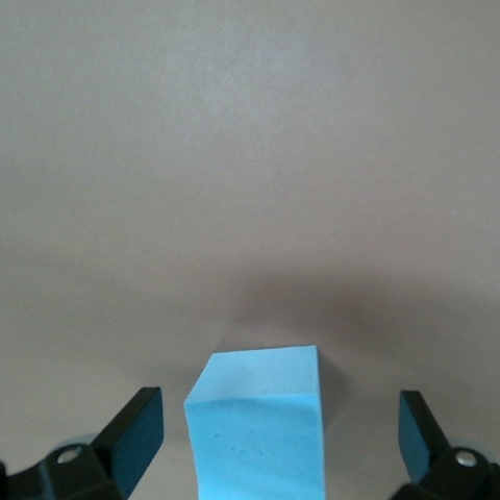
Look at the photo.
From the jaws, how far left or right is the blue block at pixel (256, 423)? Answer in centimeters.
left 1.3
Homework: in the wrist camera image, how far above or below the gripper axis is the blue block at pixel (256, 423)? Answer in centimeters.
down 1.8
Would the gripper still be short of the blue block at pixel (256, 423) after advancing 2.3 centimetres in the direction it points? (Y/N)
N
